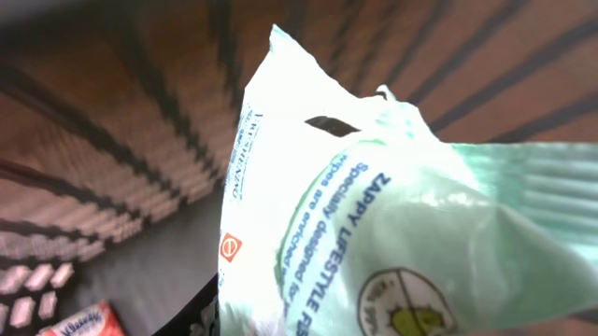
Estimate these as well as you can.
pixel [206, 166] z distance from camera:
24 centimetres
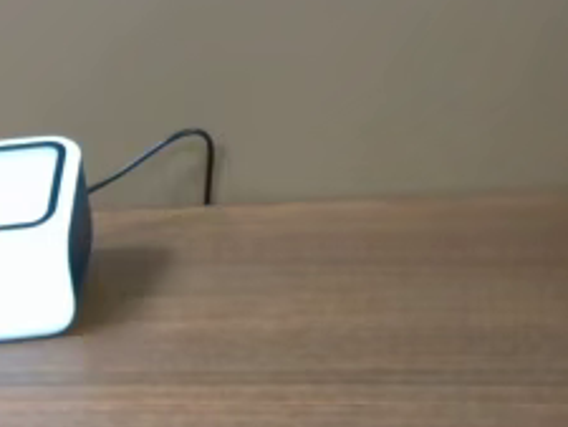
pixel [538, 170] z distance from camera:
61 centimetres
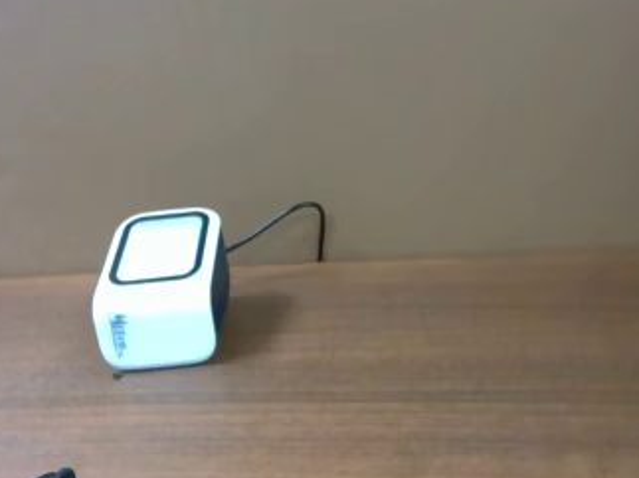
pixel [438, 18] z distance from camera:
54 centimetres
